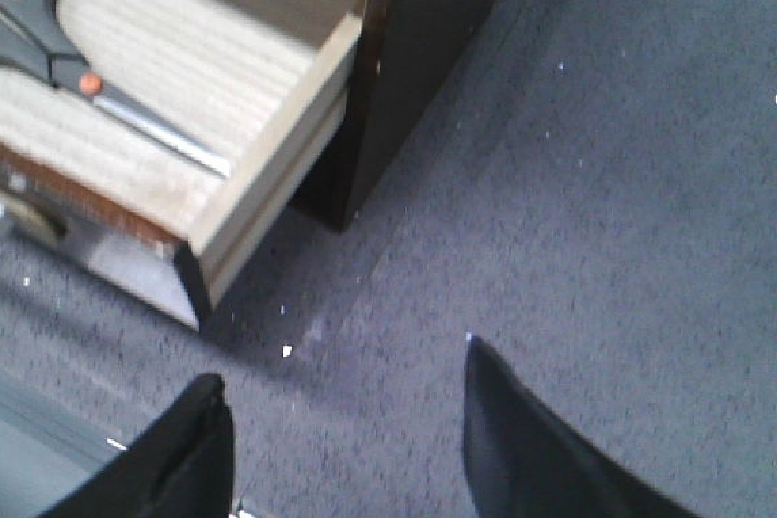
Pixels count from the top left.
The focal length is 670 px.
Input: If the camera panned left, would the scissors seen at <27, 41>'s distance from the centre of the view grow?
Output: no
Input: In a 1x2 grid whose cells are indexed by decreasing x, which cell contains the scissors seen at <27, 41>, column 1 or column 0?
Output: column 1
